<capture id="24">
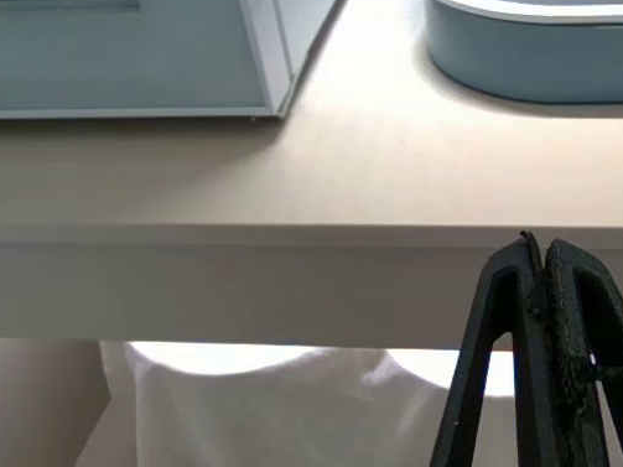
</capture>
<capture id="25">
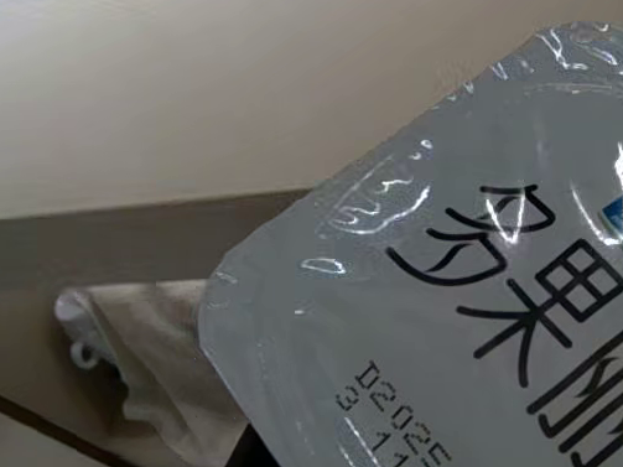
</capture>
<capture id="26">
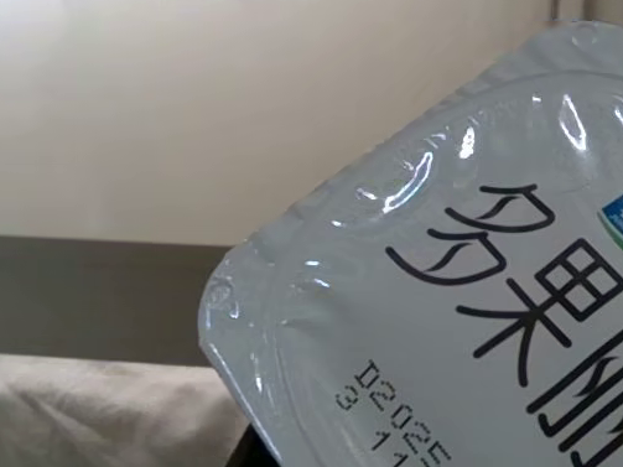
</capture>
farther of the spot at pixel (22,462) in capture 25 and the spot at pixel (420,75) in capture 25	spot at pixel (22,462) in capture 25
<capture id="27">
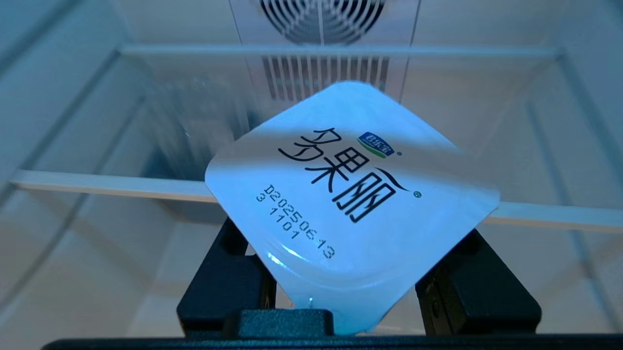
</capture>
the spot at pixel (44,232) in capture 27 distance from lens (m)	0.189
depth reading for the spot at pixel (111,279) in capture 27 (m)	0.229
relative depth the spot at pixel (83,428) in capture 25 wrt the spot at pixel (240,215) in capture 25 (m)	0.574
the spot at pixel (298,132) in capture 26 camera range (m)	0.457
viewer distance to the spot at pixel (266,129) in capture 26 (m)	0.464
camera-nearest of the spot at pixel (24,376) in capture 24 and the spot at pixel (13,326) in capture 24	spot at pixel (13,326) in capture 24
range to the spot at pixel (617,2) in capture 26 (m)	0.509
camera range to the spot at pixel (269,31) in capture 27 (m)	0.235
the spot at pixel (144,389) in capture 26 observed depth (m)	0.759
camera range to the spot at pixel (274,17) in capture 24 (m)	0.506
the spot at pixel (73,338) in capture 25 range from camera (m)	1.048
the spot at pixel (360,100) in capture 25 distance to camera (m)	0.509
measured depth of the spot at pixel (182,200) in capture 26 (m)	0.426
